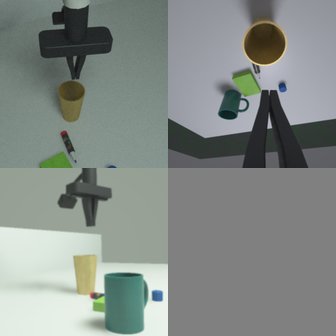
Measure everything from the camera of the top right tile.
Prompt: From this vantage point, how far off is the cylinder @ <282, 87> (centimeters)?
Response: 34.1 centimeters

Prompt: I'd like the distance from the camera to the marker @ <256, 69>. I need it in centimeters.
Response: 30.6 centimeters

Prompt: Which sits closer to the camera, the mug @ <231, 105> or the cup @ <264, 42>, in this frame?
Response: the cup

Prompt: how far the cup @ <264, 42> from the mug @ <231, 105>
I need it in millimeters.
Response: 225 millimeters

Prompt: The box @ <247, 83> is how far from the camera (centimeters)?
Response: 34.3 centimeters

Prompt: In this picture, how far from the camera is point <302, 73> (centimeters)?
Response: 32.4 centimeters

